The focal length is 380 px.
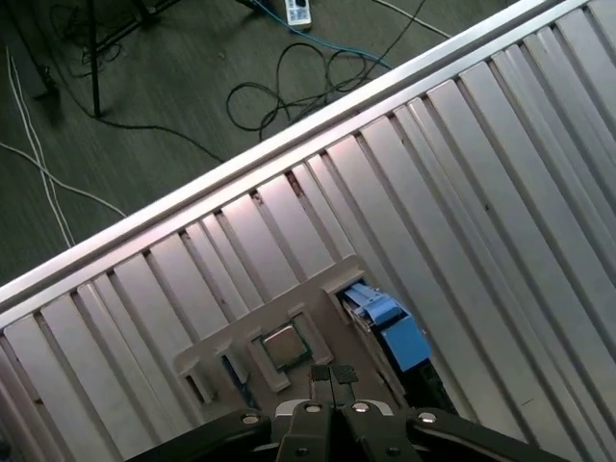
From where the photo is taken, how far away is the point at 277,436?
11.0cm

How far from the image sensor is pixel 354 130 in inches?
15.20

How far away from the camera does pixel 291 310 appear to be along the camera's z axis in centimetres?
36.5

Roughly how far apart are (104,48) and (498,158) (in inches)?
49.96

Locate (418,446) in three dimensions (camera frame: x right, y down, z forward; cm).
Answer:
(3.2, 6.0, 10.8)

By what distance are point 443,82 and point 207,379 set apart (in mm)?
376

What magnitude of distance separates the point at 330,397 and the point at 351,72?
1275 millimetres

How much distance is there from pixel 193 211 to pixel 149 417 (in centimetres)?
20.5

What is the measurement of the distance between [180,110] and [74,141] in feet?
1.152

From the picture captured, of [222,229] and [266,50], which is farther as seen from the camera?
[266,50]

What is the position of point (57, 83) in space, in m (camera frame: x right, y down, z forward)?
(-0.795, -0.487, 1.208)

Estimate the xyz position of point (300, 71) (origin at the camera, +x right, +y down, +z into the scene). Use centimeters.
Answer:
(-1.6, -53.5, 124.4)

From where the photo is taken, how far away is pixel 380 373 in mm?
357

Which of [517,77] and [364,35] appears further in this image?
[364,35]

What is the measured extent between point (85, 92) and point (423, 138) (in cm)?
121.8

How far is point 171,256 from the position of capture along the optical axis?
0.375 metres

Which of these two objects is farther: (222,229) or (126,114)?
(126,114)

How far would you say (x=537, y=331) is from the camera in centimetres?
38.5

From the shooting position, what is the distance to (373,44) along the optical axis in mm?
1261

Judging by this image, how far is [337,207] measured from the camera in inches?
15.08

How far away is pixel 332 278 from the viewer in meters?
0.371
